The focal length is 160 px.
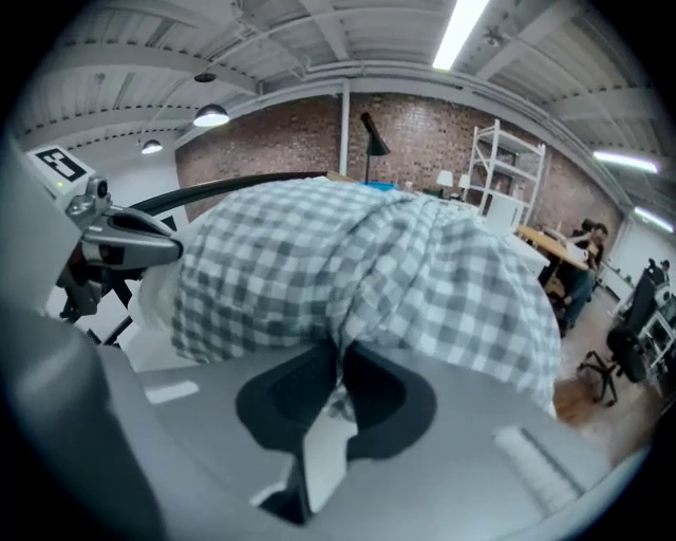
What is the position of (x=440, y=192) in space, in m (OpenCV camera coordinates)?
(1.331, -0.932, 1.779)

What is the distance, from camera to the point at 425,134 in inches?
77.55

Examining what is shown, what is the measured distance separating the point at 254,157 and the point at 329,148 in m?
1.776

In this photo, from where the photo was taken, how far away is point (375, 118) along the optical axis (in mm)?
2051

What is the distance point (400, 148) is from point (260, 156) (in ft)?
9.297

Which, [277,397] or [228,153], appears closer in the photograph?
[277,397]

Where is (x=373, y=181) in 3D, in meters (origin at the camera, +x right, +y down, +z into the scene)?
(0.603, -1.458, 2.592)

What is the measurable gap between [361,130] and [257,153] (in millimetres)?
2266

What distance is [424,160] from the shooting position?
218.0 centimetres

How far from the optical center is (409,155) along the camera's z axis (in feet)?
7.283

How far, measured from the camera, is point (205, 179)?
351.8 cm

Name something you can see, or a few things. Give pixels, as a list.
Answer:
- checked pillowcase (350,284)

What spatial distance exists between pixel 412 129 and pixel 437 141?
45.4cm

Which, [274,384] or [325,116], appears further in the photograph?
[325,116]

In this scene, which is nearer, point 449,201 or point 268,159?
point 449,201

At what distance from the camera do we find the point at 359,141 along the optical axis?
2.310 meters

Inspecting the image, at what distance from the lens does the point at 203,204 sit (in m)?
3.872

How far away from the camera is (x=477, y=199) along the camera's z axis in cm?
213.7
